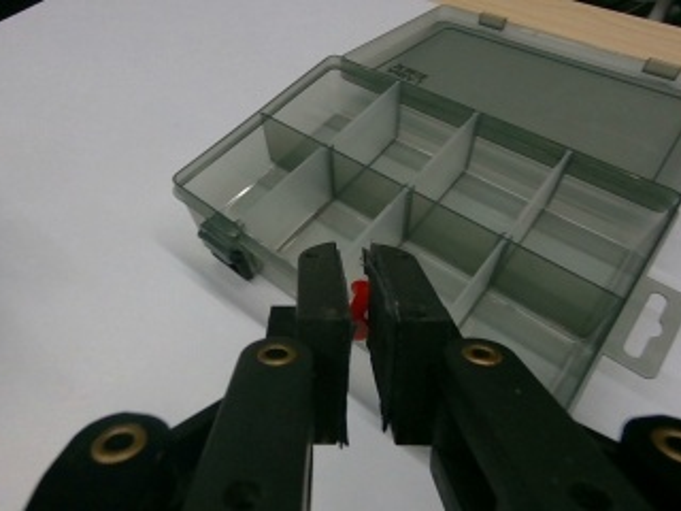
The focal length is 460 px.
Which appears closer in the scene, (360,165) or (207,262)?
(360,165)

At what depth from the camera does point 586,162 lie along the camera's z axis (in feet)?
0.72

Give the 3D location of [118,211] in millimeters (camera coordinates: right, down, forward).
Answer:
(-133, -26, 268)

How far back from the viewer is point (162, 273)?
0.24 m

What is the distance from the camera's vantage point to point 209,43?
36.7cm

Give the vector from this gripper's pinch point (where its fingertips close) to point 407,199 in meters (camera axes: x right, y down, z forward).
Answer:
(0.028, -0.032, 0.104)

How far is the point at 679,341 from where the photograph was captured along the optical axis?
0.691ft

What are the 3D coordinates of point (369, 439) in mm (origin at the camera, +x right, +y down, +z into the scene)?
(12, 76, 192)

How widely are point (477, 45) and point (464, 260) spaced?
7.52 inches

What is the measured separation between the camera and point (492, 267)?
0.20 meters

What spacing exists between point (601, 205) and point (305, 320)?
0.729 ft

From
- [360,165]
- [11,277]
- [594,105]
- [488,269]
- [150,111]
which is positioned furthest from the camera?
[150,111]

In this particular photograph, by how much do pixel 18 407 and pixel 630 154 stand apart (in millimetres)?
339

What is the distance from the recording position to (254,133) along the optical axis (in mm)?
253

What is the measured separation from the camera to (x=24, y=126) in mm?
318

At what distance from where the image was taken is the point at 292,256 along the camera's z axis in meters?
0.24

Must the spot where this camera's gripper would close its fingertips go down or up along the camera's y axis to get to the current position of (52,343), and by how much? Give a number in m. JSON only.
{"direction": "down", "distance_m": 0.037}

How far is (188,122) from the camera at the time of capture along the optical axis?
312mm

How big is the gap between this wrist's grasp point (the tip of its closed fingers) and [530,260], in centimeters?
11.0

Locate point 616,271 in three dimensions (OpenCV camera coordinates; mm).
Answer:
(132, 8, 230)

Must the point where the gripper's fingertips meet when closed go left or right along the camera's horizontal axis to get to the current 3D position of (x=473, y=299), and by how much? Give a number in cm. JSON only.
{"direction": "right", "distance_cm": 5.6}

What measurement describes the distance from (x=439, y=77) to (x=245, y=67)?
14.4cm

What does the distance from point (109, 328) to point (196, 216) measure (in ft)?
0.23

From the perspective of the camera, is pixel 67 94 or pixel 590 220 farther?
pixel 67 94

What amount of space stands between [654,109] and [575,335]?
6.46 inches

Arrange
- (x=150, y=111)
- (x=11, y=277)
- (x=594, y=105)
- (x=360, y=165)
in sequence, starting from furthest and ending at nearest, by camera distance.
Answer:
(x=150, y=111), (x=594, y=105), (x=11, y=277), (x=360, y=165)

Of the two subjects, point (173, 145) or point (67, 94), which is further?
point (67, 94)
